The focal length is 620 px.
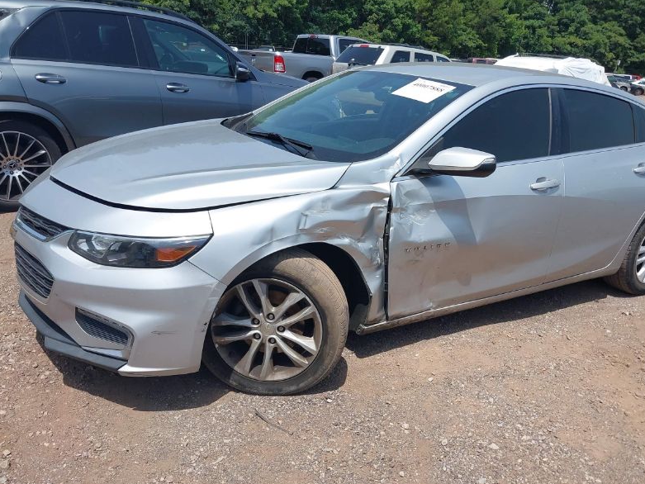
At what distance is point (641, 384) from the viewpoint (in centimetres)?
359

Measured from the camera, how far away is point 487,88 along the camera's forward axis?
368 cm

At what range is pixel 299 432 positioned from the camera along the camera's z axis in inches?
114

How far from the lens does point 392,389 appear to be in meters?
3.31

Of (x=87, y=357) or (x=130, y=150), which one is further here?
(x=130, y=150)

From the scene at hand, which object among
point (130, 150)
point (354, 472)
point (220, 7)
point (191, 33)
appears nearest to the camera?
point (354, 472)

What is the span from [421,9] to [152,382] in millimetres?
41688

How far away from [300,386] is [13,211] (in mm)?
3729

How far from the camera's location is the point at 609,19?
58.3m

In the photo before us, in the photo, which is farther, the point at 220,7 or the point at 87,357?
the point at 220,7

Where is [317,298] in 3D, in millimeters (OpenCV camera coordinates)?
(-24, 274, 3010)

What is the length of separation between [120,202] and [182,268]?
423 mm

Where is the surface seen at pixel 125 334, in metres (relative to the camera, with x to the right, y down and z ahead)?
(-0.88, 0.41, 2.78)

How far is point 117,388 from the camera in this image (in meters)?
3.13

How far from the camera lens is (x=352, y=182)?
3.14m

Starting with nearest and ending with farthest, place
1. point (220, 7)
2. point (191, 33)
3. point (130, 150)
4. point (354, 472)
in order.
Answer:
1. point (354, 472)
2. point (130, 150)
3. point (191, 33)
4. point (220, 7)

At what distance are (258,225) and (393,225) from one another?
2.50ft

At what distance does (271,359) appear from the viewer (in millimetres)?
3096

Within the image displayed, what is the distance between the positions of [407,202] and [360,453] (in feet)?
4.19

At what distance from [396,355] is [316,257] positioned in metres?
0.92

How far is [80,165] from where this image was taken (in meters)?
3.28

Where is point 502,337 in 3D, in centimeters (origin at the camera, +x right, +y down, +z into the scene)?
(115, 61, 397)

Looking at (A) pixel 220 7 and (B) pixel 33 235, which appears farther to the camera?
(A) pixel 220 7
